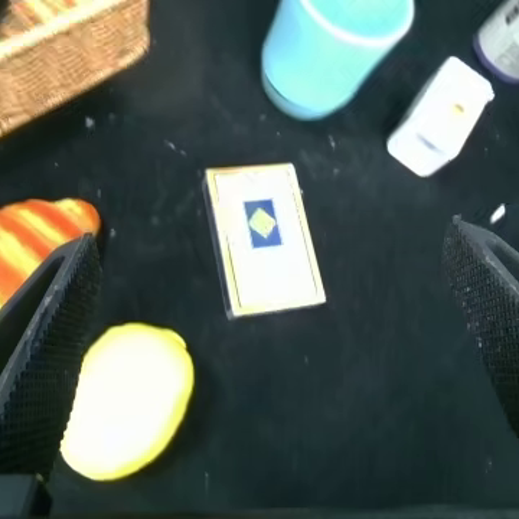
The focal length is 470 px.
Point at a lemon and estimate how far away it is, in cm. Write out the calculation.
Location: (137, 368)
Endpoints: (110, 479), (150, 325)
Size in the image = sqrt((150 - 110)**2 + (479 - 325)**2) = 159 px
Actual size ~ 7.4 cm
Distance from the camera = focal length * actual size / size in the image = 470 * 7.4 / 159 = 21.9 cm
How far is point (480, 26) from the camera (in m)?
0.441
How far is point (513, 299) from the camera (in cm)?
9.3
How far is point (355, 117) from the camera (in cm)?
37.1
